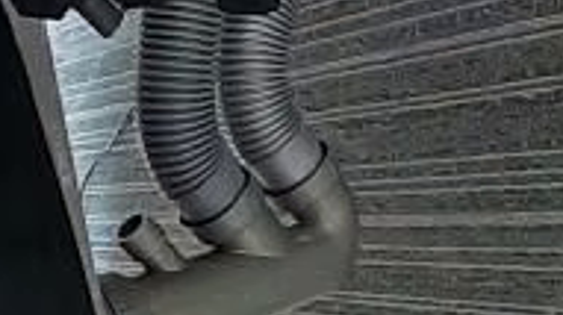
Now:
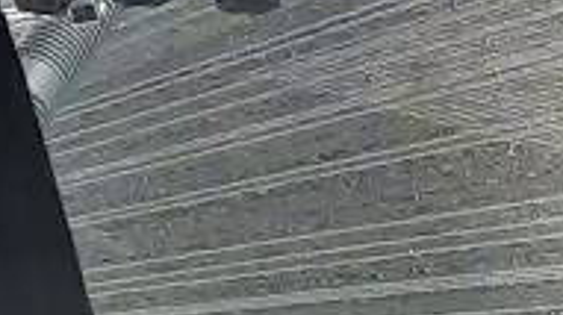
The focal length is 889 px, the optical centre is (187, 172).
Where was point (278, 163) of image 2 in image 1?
[552, 65]
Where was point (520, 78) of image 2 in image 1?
out of view
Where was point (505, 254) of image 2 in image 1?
out of view
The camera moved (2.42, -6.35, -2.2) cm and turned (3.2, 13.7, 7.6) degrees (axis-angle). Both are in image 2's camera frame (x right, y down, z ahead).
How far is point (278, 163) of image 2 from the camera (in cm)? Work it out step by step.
Same point in image 1: (552, 65)
Lens distortion: small
Corrected for the turn = (552, 65) rotated by (-3.2, -13.7, -7.6) degrees = (308, 90)
Disparity in y = 90 - 163 = -73 px
Pixels from centre = 90 - 172 = -82 px
Depth = (focal length * move down - pixels from centre * move ahead) / disparity = (889 * (-6.35) - (-82) * (-2.2)) / (-73) = (-5645.15 - 180.4) / (-73) = -5825.55 / (-73) = 79.8 cm
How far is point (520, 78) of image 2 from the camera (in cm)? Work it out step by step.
Same point in image 1: out of view, so can't triangulate
Estimated depth ~ 64.9 cm
